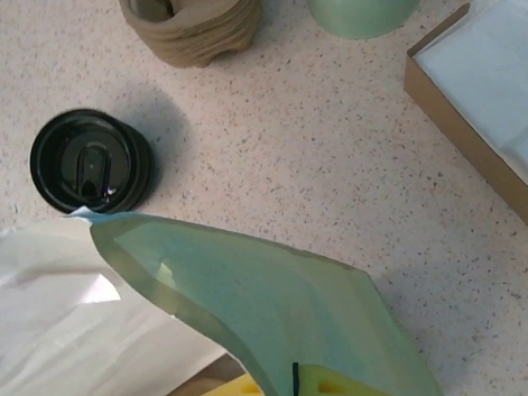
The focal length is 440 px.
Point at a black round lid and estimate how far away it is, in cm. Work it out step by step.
Pixel: (91, 160)
Edge pixels: (30, 160), (151, 160)
Apparent span = 151 − 30 = 121 px
Physical span ≈ 9.7 cm
Distance from the camera = focal length × physical span ÷ apparent span = 440 × 9.7 ÷ 121 = 35.3 cm
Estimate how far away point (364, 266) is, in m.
0.354
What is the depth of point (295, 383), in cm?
8.0
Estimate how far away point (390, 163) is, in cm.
36.5
